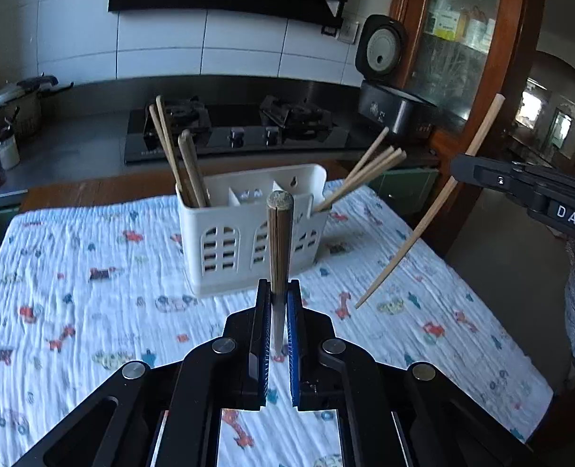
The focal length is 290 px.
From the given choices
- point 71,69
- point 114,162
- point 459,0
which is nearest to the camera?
point 114,162

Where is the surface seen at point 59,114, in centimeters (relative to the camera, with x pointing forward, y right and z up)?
(76.1, -84.5, 42.7)

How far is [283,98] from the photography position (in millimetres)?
1156

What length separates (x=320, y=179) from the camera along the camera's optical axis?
396 mm

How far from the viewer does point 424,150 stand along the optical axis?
1.085m

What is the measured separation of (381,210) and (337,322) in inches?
12.77

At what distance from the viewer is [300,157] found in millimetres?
797

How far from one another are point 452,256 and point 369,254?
4.748ft

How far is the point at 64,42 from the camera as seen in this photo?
625 millimetres

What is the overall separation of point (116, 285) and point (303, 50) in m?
1.151

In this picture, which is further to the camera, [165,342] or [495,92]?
[495,92]

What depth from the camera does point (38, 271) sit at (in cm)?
32.3

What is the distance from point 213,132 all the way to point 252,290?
60.2cm

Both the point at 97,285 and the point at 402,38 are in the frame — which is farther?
the point at 402,38

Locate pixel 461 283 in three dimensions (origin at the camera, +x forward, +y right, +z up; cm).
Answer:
(46.4, 32.1, -9.7)

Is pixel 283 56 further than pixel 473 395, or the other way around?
pixel 283 56

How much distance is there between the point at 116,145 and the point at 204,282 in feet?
1.879

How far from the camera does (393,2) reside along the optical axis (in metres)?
1.009

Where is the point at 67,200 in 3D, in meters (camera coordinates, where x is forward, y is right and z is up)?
(0.457, -0.437, 0.058)

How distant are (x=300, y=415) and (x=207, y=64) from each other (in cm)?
112.9

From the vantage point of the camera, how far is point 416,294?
1.411 feet

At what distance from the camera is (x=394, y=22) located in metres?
0.932

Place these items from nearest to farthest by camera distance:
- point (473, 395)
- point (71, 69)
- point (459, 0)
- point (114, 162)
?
1. point (473, 395)
2. point (114, 162)
3. point (71, 69)
4. point (459, 0)
